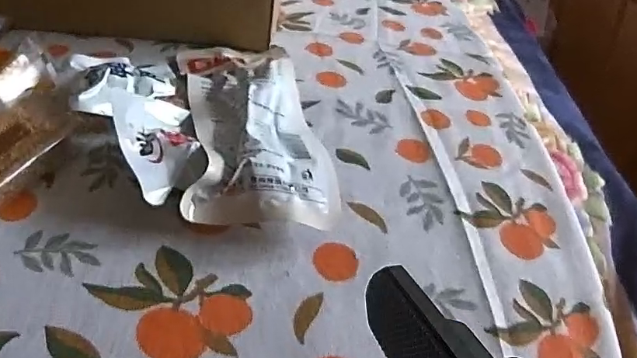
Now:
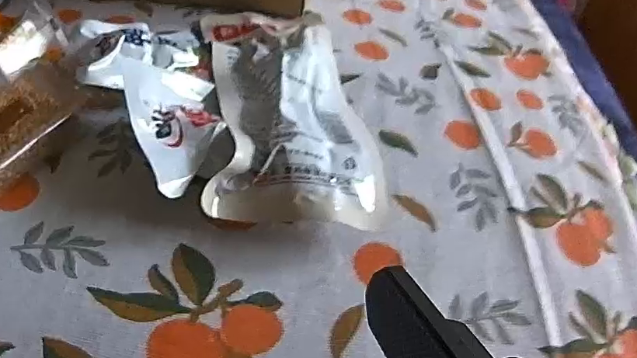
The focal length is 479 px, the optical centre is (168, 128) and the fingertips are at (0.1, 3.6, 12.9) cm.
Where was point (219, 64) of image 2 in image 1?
[194, 93]
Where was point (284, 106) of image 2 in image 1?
[250, 127]
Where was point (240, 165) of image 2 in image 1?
[212, 178]
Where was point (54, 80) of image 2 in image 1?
[48, 107]
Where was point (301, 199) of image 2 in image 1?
[264, 204]
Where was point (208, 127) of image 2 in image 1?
[185, 146]
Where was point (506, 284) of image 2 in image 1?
[452, 275]
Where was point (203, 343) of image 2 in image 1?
[184, 327]
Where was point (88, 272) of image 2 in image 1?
[82, 271]
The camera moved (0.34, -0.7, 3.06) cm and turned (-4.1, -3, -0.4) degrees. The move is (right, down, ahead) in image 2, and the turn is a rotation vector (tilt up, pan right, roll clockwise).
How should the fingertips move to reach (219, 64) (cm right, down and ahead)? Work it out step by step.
Same point in image 1: (194, 93)
Lens distortion: small
With the camera's turn undone = (194, 93) rotated by (4.1, 3, 0.4) degrees = (220, 58)
Disparity in y = 58 - 64 = -6 px, too small to triangulate
Depth ≈ 24.6 cm
Right of the camera = (x - centre x) · depth / focal length = (219 - 168) · 24.6 / 479 = 2.6 cm
Down from the camera = (y - centre y) · depth / focal length = (64 - 128) · 24.6 / 479 = -3.3 cm
Offset = (right, down, depth) - fingertips = (2.6, -3.3, 24.6) - (0.1, 3.6, 12.9) = (2.5, -6.9, 11.7) cm
If I closed now, would that point be between the fingertips? no
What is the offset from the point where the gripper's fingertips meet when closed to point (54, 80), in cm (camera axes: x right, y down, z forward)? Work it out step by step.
Same point in image 1: (48, 107)
Lens distortion: small
With the camera's turn undone = (48, 107) rotated by (4.1, 3, 0.4) degrees = (74, 72)
Disparity in x = 74 - 54 = 20 px
Pixels from centre = 74 - 168 = -94 px
Depth = (focal length · move right - pixels from centre · move ahead) / disparity = (479 · 0.34 - (-94) · 3.06) / 20 = (162.86 - (-287.64)) / 20 = 450.5 / 20 = 22.5 cm
Right of the camera = (x - centre x) · depth / focal length = (54 - 168) · 22.5 / 479 = -5.4 cm
Down from the camera = (y - centre y) · depth / focal length = (80 - 128) · 22.5 / 479 = -2.3 cm
Offset = (right, down, depth) - fingertips = (-5.4, -2.3, 22.5) - (0.1, 3.6, 12.9) = (-5.5, -5.9, 9.6) cm
If I closed now, would that point be between the fingertips? no
